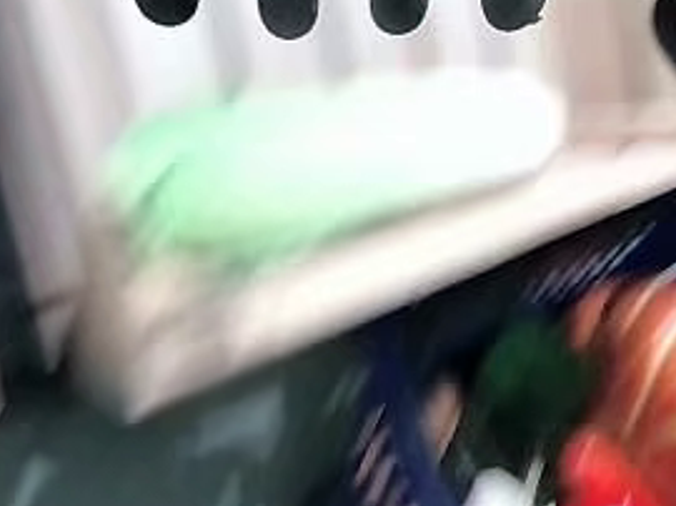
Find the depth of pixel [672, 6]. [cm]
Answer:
6.4
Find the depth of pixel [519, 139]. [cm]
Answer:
46.3
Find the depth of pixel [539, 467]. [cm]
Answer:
60.2
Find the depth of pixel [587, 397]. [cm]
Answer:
62.2
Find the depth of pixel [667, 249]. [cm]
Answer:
69.0
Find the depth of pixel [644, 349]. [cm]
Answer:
60.4
